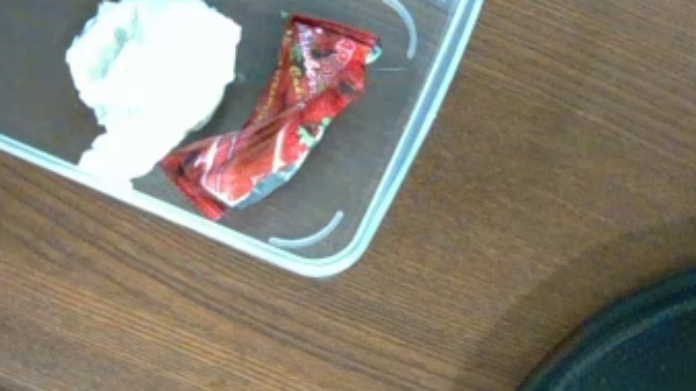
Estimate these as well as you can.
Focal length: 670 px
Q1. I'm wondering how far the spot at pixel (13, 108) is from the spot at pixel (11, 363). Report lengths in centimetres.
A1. 13 centimetres

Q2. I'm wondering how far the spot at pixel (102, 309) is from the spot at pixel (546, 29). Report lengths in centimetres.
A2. 27 centimetres

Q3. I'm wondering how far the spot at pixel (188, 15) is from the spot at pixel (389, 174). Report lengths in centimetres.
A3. 12 centimetres

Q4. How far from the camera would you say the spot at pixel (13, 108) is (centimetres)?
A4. 35 centimetres

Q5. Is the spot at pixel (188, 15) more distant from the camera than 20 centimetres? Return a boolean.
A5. true

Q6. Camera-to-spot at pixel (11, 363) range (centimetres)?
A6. 31 centimetres

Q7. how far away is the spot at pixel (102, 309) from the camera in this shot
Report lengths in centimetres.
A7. 32 centimetres

